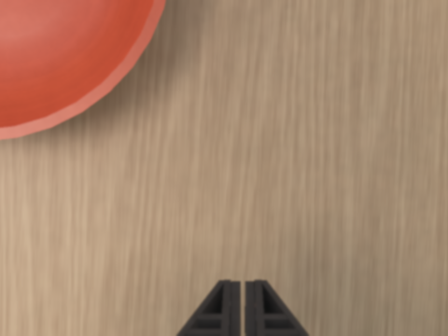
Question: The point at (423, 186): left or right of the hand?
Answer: Right

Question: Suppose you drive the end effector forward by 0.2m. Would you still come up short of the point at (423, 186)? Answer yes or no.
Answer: No

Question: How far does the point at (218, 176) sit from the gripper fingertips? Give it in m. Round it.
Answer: 0.06m

